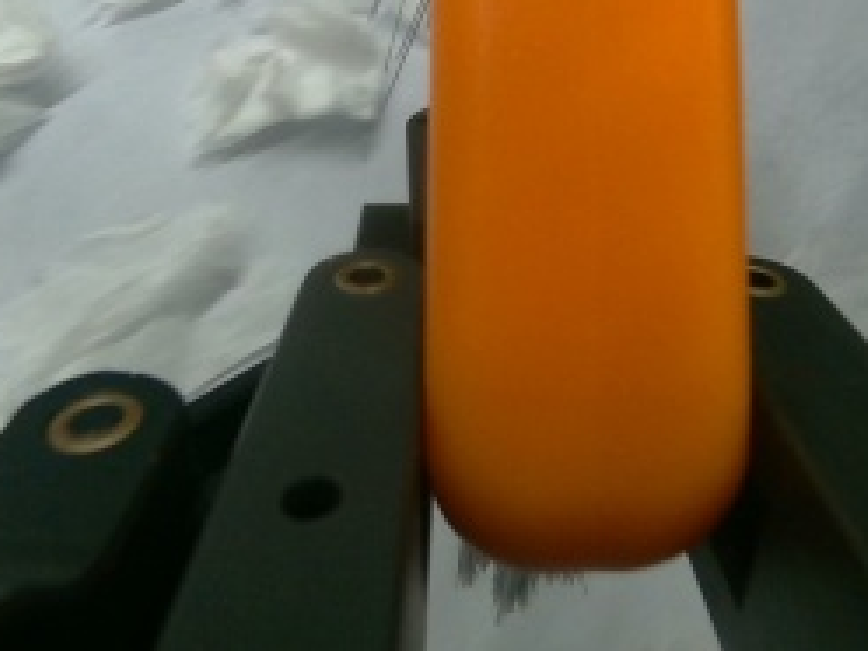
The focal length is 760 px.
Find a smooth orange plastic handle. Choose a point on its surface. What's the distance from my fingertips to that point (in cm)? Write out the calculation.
Where the fingertips would meet: at (499, 205), depth ≈ 10.8 cm
Smooth orange plastic handle: at (586, 316), depth ≈ 6.5 cm
Forward = object depth - fingertip depth = 6.5 - 10.8 = -4.3 cm
Right of the fingertips ≈ 0.6 cm
Down from the fingertips ≈ 1.1 cm
Straight-line distance = sqrt(forward^2 + right^2 + down^2) = sqrt((-4.3)^2 + 0.6^2 + 1.1^2) = 4.5 cm
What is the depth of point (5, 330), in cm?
17.0
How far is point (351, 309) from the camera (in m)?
0.08
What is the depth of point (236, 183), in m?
0.20
